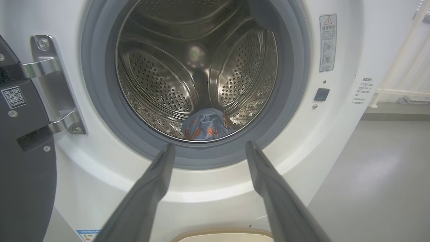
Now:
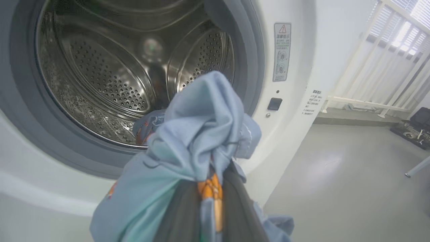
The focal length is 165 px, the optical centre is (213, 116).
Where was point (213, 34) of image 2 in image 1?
[251, 35]
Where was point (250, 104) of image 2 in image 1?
[296, 97]
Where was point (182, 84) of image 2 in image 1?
[222, 86]
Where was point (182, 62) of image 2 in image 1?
[222, 65]
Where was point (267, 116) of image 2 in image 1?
[314, 107]
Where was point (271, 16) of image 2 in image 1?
[317, 10]
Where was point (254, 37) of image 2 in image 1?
[300, 31]
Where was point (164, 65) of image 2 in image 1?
[206, 69]
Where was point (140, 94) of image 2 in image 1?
[185, 98]
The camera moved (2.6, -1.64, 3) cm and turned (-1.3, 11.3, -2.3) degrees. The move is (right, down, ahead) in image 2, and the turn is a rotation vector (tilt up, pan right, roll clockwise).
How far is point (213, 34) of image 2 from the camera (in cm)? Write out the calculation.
Same point in image 1: (251, 35)
Lens distortion: small
Corrected for the turn = (251, 35) rotated by (1.3, -11.3, 2.3) degrees = (221, 34)
Disparity in x = 221 − 213 = 8 px, too small to triangulate
Depth ≈ 49.0 cm
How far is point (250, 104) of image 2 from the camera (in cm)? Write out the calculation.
Same point in image 1: (296, 97)
Lens distortion: small
Corrected for the turn = (296, 97) rotated by (1.3, -11.3, 2.3) degrees = (259, 97)
Disparity in x = 259 − 250 = 9 px, too small to triangulate
Depth ≈ 26.4 cm
